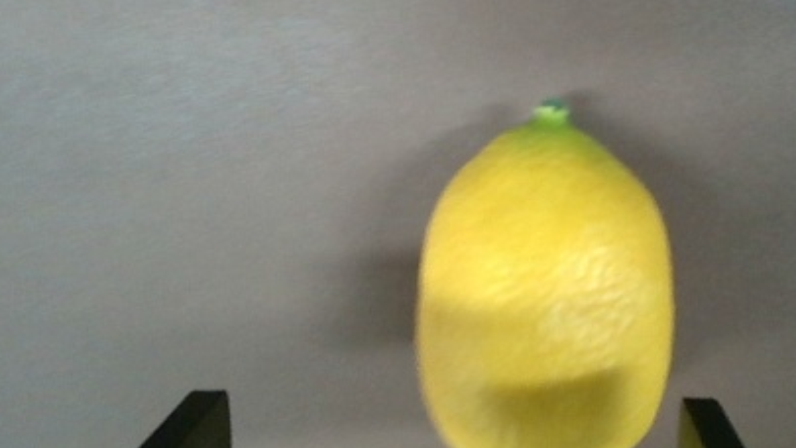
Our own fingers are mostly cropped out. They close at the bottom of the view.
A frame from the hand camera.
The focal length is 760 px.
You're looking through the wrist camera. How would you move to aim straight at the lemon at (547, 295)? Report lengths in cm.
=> right 2.0 cm and up 2.9 cm
